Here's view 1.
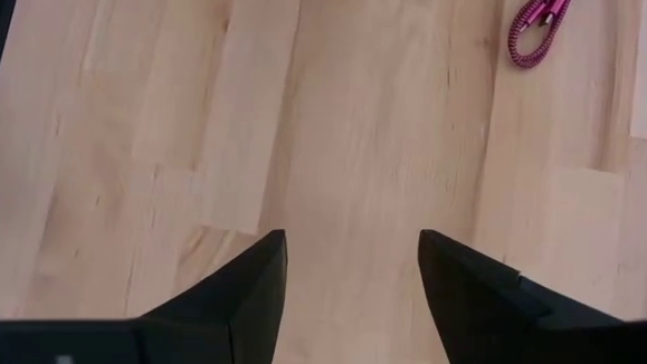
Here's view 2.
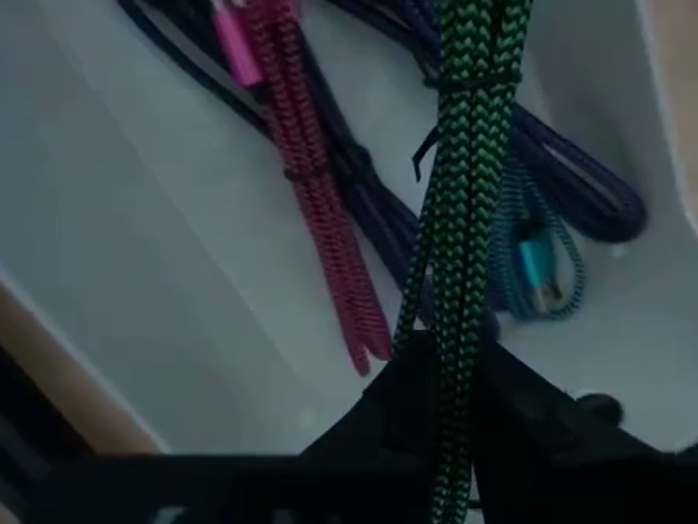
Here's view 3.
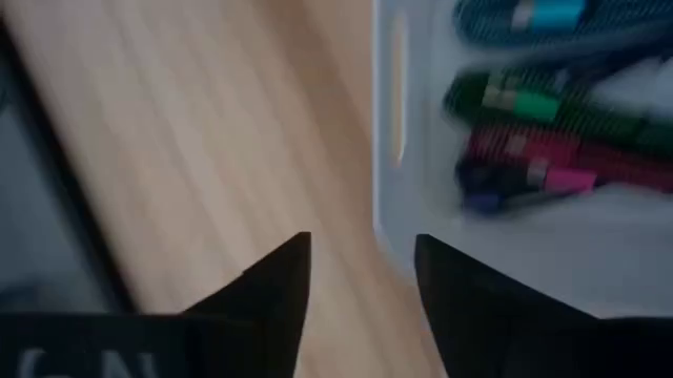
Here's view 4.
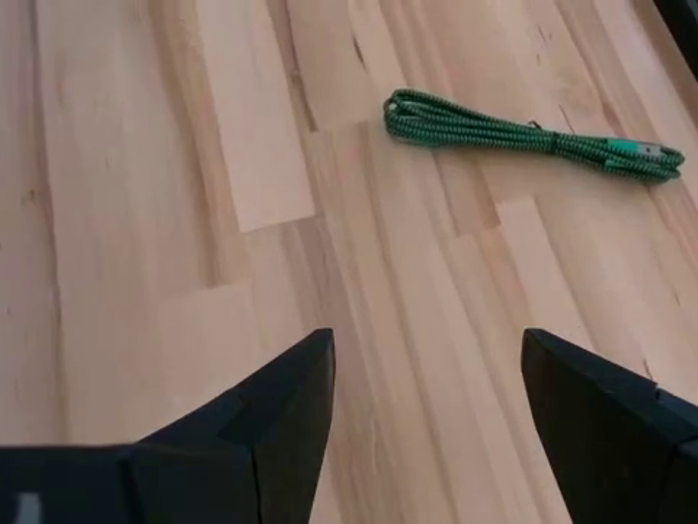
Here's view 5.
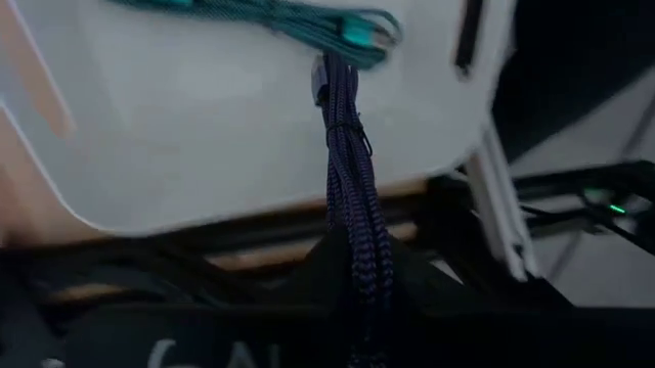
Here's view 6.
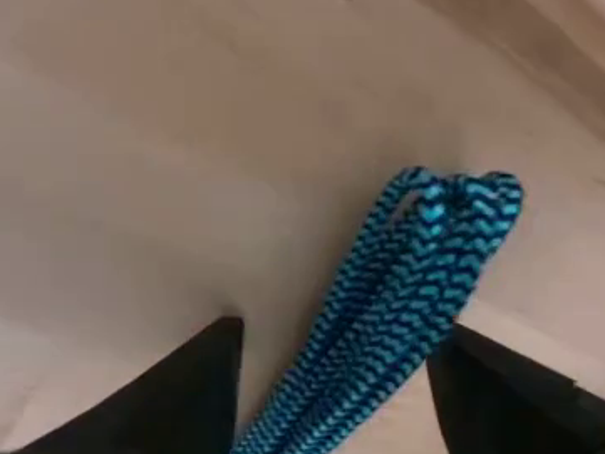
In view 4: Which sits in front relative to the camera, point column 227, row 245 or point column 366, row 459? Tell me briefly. Going with point column 366, row 459.
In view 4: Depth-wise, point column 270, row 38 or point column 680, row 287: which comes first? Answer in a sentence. Point column 680, row 287 is nearer.
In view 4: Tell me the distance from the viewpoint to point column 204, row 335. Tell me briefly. About 0.241 m from the camera.
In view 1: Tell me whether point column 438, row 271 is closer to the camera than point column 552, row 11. Yes
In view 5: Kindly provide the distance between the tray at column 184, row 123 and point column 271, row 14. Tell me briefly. Estimated: 0.086 m.
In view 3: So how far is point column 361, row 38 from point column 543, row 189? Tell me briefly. Around 0.122 m, point to point.
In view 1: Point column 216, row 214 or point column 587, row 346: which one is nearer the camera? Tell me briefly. Point column 587, row 346.
